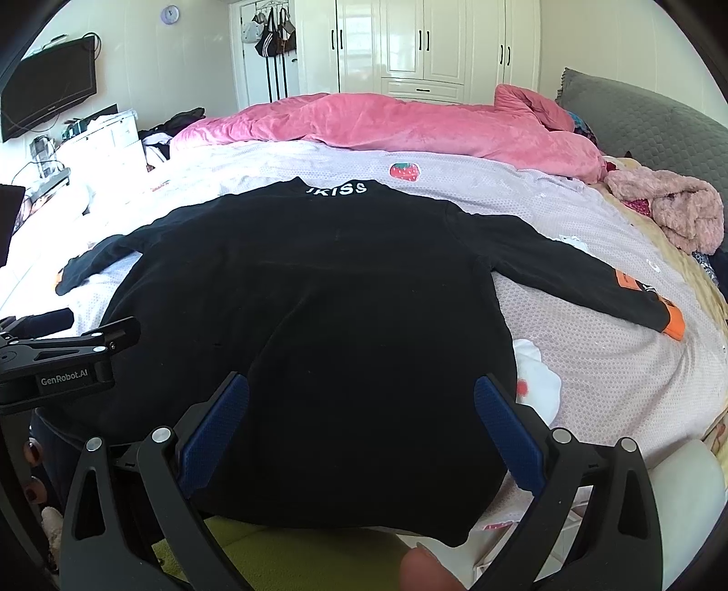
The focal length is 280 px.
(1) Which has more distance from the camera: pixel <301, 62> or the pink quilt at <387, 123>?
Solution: pixel <301, 62>
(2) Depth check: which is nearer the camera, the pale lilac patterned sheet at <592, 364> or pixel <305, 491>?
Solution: pixel <305, 491>
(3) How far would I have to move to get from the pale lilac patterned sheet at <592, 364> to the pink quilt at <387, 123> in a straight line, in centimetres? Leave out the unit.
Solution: 60.3
